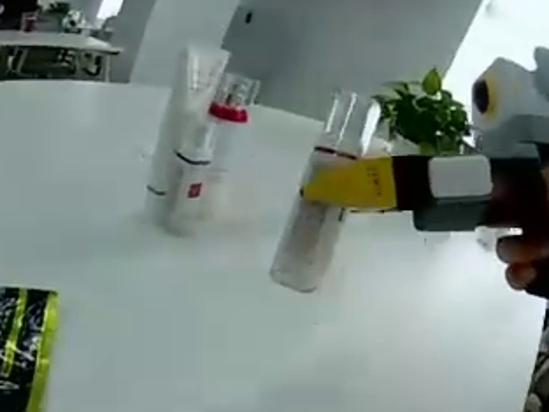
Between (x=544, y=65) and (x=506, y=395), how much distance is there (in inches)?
13.72

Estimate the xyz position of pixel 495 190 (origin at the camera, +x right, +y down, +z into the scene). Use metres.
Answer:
(0.114, -0.014, 0.169)

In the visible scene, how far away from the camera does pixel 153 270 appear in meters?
0.303

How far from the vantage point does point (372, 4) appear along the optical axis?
2.630 m

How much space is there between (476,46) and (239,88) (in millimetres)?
2561

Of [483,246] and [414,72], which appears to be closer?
[483,246]

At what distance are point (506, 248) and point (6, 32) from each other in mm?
3264

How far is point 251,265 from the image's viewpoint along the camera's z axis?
0.366 meters

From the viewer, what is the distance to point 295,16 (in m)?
3.054

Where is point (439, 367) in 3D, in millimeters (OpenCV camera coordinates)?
(171, 157, 325)

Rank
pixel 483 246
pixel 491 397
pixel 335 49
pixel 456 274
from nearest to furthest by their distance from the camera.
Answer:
pixel 491 397 → pixel 456 274 → pixel 483 246 → pixel 335 49

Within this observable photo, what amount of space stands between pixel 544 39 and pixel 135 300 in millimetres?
2847

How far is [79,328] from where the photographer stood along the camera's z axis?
21.9 centimetres

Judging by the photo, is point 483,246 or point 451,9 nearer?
point 483,246

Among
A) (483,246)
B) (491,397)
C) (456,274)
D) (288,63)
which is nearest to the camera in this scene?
(491,397)

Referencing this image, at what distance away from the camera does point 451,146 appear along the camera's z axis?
106.3 centimetres

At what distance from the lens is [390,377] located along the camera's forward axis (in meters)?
0.286

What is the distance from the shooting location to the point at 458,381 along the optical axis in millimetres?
314

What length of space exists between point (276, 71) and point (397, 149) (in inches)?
92.66

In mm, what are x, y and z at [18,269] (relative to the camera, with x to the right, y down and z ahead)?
(-205, 39, 242)

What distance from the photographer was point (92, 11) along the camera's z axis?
439.9 cm

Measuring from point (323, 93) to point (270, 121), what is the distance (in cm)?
198.9

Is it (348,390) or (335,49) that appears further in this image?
(335,49)
